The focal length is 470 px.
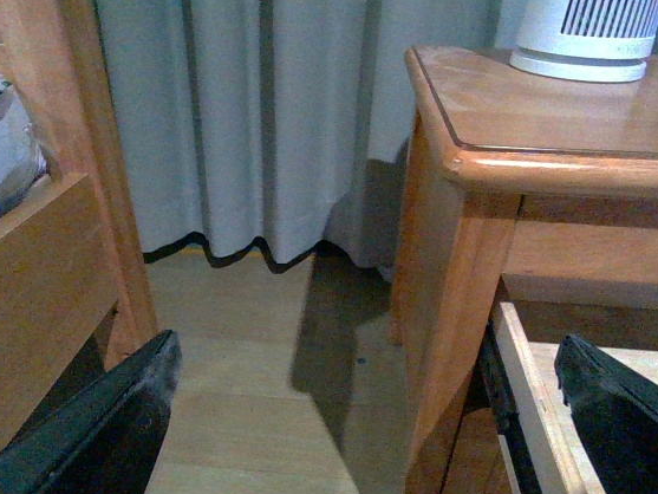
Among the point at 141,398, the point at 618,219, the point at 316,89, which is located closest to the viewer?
the point at 141,398

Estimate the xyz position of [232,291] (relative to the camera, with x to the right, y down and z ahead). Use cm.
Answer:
(-19.9, 9.1, 96.8)

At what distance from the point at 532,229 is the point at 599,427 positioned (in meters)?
0.241

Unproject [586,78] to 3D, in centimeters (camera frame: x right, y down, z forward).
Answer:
(25.7, -16.8, 47.1)

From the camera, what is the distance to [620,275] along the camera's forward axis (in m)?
0.327

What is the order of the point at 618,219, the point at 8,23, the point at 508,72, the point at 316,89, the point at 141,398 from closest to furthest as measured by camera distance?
the point at 141,398 < the point at 618,219 < the point at 8,23 < the point at 508,72 < the point at 316,89

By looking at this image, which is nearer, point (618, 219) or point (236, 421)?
point (618, 219)

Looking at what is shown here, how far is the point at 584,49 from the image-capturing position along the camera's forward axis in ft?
1.481

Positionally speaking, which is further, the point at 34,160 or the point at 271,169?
the point at 271,169

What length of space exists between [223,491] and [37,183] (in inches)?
16.71

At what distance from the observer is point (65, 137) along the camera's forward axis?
0.449 m

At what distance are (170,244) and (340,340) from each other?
1.554 feet

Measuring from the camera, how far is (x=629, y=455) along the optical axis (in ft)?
0.266

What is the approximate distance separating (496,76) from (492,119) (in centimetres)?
17.4

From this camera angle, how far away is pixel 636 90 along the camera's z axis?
1.459ft

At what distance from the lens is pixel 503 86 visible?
436mm

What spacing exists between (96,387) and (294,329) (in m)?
0.803

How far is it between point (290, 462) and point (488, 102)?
50.8 cm

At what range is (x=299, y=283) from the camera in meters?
1.004

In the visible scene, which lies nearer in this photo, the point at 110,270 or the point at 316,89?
the point at 110,270

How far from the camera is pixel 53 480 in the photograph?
6.1cm

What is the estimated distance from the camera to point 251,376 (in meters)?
0.760

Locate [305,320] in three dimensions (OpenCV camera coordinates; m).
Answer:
(-0.045, 0.140, 0.895)
